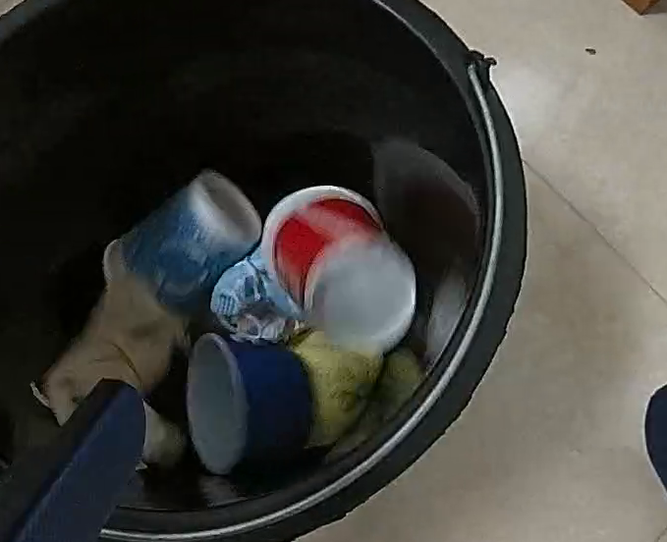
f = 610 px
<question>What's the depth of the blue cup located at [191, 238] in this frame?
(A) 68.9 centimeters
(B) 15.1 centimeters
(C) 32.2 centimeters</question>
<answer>C</answer>
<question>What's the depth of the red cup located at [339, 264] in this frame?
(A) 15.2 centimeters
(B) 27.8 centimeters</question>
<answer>B</answer>
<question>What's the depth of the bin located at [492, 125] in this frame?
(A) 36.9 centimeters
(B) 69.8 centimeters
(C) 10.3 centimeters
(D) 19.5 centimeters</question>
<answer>D</answer>
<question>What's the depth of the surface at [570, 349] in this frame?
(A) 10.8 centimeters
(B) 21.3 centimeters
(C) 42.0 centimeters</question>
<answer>C</answer>
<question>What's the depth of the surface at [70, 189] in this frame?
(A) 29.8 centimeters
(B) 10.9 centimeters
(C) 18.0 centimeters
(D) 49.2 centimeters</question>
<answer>A</answer>
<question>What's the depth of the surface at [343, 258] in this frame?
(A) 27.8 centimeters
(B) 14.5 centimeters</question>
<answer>A</answer>
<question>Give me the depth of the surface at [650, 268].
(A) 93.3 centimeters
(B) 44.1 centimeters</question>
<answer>B</answer>
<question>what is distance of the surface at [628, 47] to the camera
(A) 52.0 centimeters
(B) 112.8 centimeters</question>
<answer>A</answer>
